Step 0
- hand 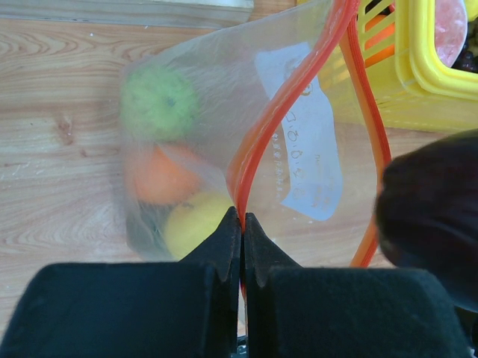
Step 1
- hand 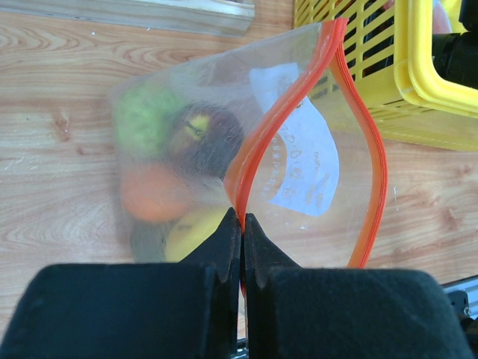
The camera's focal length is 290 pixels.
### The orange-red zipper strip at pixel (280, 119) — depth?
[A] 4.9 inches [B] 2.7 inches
A

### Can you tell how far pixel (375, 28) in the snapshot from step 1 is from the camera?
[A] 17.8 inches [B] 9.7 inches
B

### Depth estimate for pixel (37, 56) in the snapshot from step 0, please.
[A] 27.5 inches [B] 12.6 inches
B

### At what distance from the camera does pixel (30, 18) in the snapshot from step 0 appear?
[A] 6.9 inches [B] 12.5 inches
B

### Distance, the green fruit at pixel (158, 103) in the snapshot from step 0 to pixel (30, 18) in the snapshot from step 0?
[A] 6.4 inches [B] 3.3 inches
A

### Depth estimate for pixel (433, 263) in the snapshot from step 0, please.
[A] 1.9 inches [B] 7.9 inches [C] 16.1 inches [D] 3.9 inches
D

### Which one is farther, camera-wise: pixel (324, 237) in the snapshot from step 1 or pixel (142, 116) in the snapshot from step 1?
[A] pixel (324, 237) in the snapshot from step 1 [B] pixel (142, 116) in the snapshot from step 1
A

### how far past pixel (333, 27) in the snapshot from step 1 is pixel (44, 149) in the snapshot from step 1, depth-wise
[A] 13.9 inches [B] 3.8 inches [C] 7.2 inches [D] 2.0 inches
C

